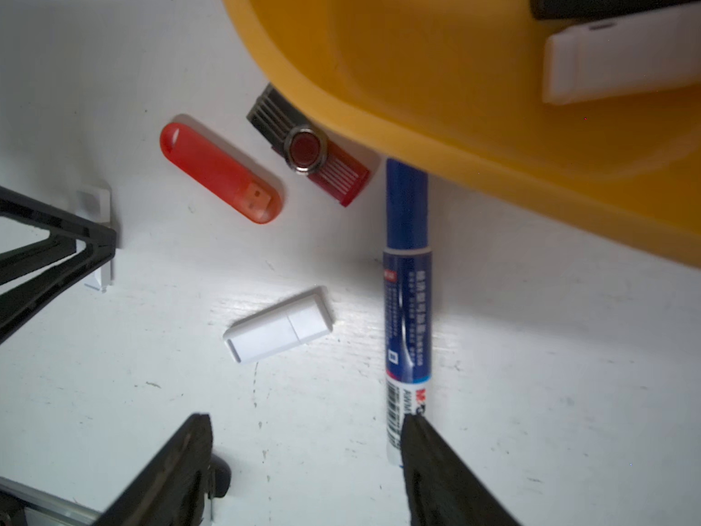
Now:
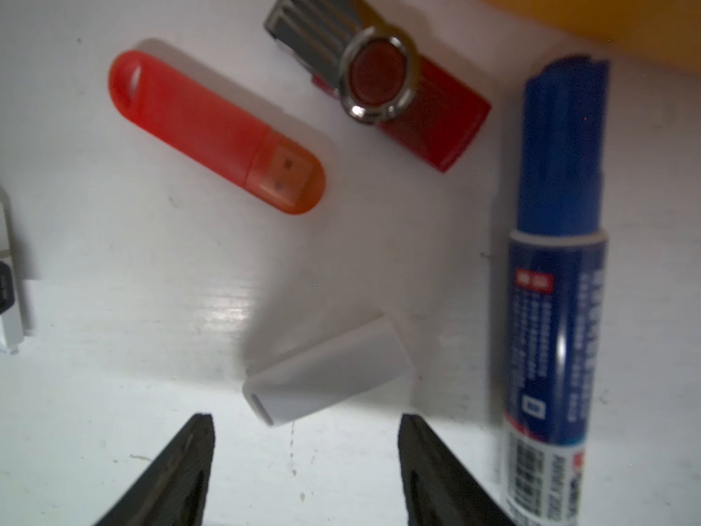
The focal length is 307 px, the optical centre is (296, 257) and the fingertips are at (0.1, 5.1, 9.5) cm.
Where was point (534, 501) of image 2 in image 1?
[396, 423]
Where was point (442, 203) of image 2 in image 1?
[345, 225]
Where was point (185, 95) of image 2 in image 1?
[201, 148]
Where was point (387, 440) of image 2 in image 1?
[317, 385]
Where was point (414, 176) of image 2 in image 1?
[329, 208]
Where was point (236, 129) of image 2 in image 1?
[228, 170]
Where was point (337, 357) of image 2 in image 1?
[282, 318]
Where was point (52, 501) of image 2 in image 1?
[88, 414]
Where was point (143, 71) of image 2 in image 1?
[179, 132]
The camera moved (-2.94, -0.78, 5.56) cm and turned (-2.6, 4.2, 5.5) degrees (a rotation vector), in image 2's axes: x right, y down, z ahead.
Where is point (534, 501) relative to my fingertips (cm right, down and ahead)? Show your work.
Match in image 1: (396, 423)
Lens distortion: small
With the camera's turn undone = (396, 423) rotated by (2.6, -4.2, -5.5) degrees = (384, 393)
Disparity in x = 384 - 534 = -150 px
Pixels from centre = 384 - 296 = 88 px
Depth = (focal length * move right - pixels from centre * move ahead) / disparity = (307 * (-2.94) - 88 * 5.56) / (-150) = (-902.58 - 489.28) / (-150) = -1391.86 / (-150) = 9.3 cm
Right of the camera: about 7.2 cm
Down from the camera: about 6.9 cm
From the fingertips = (right, down, depth) - fingertips = (7.2, 6.9, 9.3) - (0.1, 5.1, 9.5) = (7.1, 1.8, -0.2) cm
Is that point where the fingertips would close? no
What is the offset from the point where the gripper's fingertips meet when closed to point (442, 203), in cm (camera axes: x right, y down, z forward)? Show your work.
Match in image 1: (345, 225)
Lens distortion: small
With the camera's turn undone = (345, 225) rotated by (2.6, -4.2, -5.5) degrees = (318, 208)
Disparity in x = 318 - 442 = -124 px
Pixels from centre = 318 - 296 = 22 px
Depth = (focal length * move right - pixels from centre * move ahead) / disparity = (307 * (-2.94) - 22 * 5.56) / (-124) = (-902.58 - 122.32) / (-124) = -1024.9 / (-124) = 8.3 cm
Right of the camera = (x - centre x) * depth / focal length = (442 - 296) * 8.3 / 307 = 3.9 cm
Down from the camera = (y - centre y) * depth / focal length = (203 - 257) * 8.3 / 307 = -1.5 cm
From the fingertips = (right, down, depth) - fingertips = (3.9, -1.5, 8.3) - (0.1, 5.1, 9.5) = (3.8, -6.6, -1.2) cm
Is that point where the fingertips would close? no
